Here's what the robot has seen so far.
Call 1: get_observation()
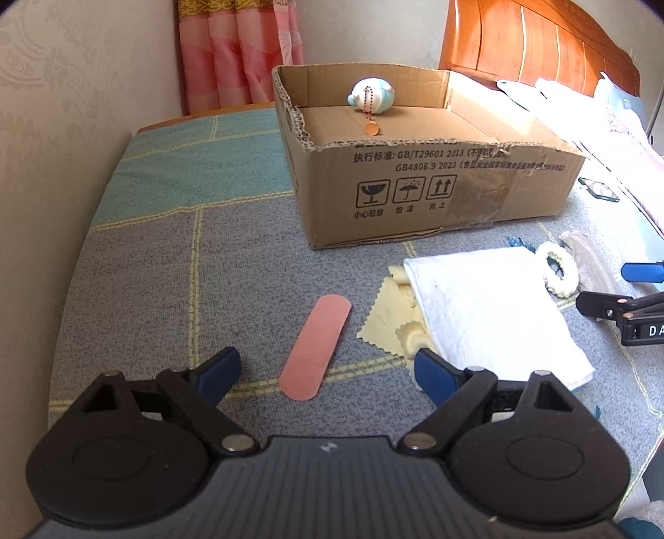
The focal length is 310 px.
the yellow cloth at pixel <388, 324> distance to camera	17.0 cm
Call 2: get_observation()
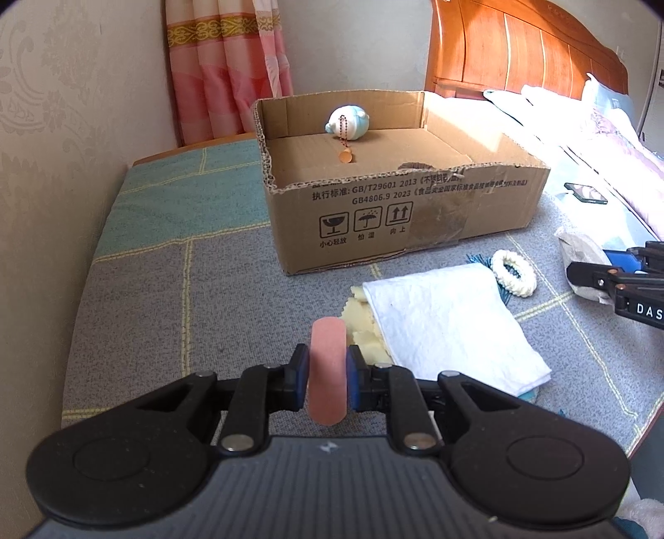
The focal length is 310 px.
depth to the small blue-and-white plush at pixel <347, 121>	33.8 cm
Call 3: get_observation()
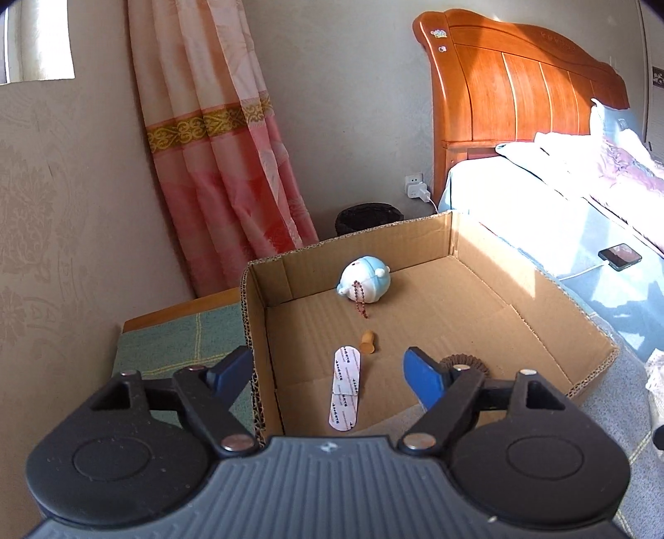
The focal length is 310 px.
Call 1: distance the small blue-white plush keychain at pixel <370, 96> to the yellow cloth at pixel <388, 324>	26.2 cm
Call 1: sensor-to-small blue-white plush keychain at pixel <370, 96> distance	30.0 cm
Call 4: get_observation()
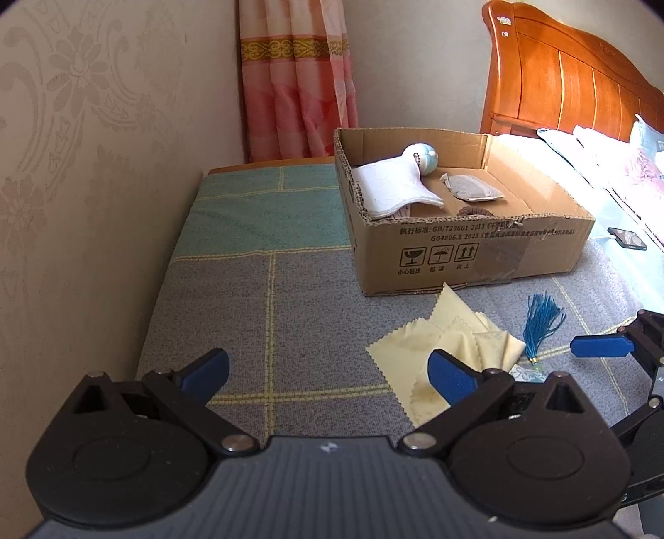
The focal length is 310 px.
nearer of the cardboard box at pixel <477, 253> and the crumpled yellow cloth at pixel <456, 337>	the crumpled yellow cloth
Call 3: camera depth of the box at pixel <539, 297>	23.0 cm
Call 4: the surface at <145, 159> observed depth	26.8 cm
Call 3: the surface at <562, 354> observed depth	20.6 cm
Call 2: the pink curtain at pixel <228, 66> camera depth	61.2 cm
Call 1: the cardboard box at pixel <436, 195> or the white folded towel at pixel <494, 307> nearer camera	the white folded towel
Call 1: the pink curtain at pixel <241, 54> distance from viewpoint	58.8 cm
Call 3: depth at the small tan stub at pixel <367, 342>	26.2 cm
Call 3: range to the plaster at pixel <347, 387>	23.3 cm
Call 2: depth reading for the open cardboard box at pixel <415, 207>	21.1 cm
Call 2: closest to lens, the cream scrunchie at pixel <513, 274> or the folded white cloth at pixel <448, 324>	the folded white cloth
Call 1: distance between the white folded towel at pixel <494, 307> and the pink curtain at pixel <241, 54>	77.0 cm
